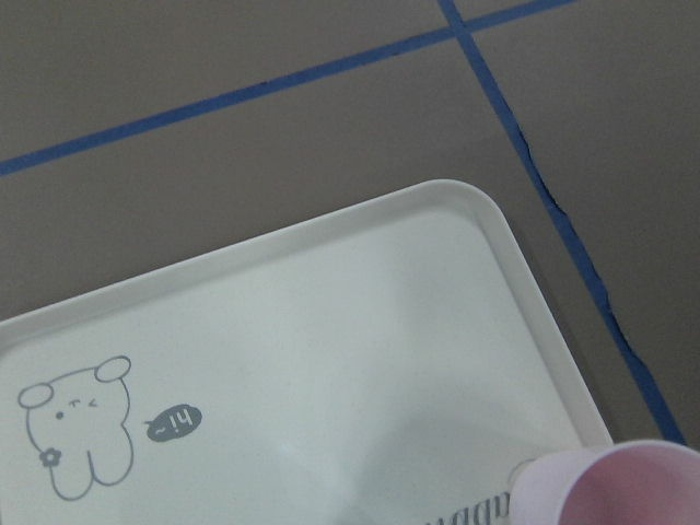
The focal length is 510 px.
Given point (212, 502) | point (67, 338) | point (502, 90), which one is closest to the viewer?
point (212, 502)

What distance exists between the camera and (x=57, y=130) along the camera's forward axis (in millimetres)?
313

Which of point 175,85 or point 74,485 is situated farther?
point 175,85

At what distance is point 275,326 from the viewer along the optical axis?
277 mm

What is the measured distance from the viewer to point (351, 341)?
0.28 meters

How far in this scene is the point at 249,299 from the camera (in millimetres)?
282

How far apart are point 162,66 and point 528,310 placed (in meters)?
0.27

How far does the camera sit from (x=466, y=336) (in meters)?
0.28

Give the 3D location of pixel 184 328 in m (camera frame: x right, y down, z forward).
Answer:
(-0.091, 0.034, 0.277)

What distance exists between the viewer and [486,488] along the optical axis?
25.3 cm

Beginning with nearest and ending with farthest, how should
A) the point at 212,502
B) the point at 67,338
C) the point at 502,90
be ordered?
the point at 212,502 < the point at 67,338 < the point at 502,90

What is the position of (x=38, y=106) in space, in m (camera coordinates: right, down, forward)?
(-0.196, -0.100, 0.318)

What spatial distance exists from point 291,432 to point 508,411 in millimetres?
113

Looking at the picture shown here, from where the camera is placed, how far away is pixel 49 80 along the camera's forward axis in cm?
32.3

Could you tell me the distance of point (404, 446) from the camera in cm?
26.0

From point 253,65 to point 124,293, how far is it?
6.45 inches

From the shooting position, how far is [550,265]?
289 mm

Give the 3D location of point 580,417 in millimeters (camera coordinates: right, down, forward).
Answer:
(118, 78, 261)

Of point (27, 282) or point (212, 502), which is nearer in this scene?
point (212, 502)

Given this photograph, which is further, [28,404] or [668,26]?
[668,26]

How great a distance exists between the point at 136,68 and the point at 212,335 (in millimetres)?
183

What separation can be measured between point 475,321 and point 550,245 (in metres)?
0.06

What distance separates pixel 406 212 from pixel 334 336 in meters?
0.08
